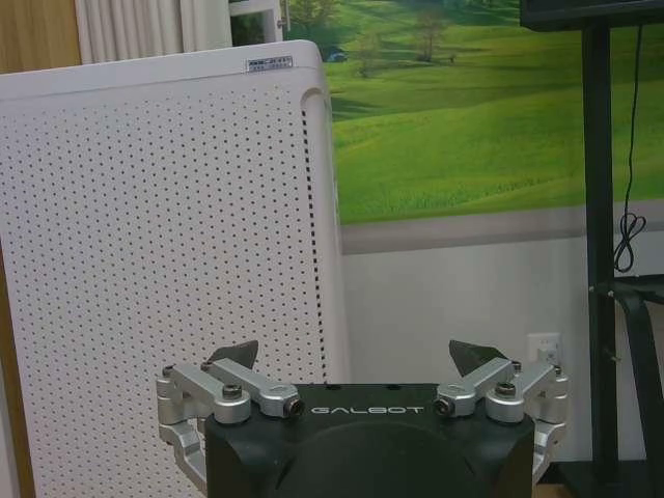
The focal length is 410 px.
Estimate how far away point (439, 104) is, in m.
1.08
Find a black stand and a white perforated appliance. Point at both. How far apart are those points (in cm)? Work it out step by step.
Black stand: pixel (607, 477), depth ≈ 100.5 cm
White perforated appliance: pixel (169, 222), depth ≈ 63.5 cm
Difference in the image plane ≈ 110.8 cm
Depth difference = 100.5 - 63.5 = 37.0 cm
Distance = sqrt(difference in the image plane^2 + depth difference^2) = sqrt(110.8^2 + 37.0^2) = 116.8 cm
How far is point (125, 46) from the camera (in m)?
0.98
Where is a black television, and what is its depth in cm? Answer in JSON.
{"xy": [541, 15], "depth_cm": 79.9}
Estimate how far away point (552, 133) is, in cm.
106.2
